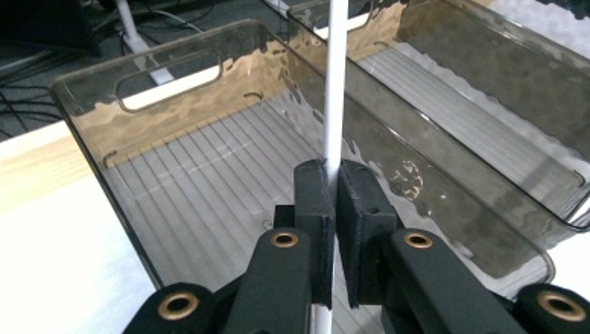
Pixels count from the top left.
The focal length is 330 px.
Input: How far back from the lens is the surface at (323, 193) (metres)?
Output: approx. 0.087 metres
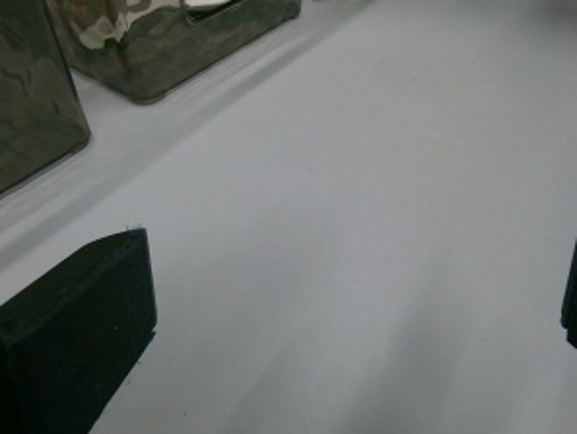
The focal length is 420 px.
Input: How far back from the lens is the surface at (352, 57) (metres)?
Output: approx. 0.271 metres
